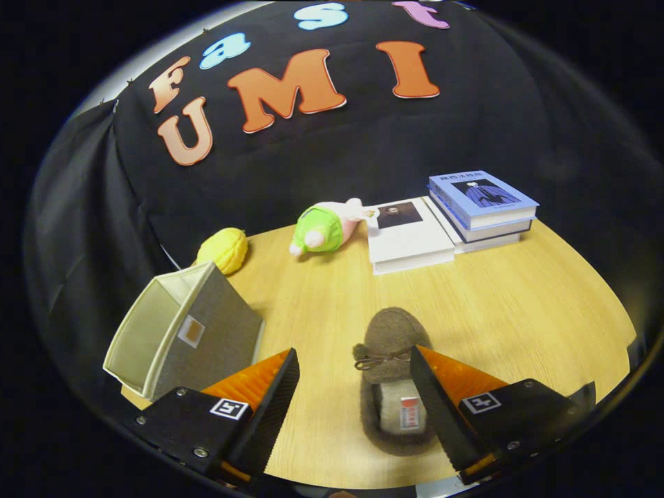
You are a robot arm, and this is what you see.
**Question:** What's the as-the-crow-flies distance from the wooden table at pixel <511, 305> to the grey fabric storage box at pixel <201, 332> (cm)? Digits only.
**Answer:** 44.4

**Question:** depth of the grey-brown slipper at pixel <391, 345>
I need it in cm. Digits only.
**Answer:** 21.0

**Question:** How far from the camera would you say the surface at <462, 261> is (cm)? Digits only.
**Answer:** 37.3

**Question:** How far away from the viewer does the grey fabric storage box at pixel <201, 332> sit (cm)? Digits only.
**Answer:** 24.6

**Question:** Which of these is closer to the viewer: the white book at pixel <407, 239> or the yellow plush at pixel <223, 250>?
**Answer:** white book

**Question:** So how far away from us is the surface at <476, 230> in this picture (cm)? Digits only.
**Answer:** 33.6

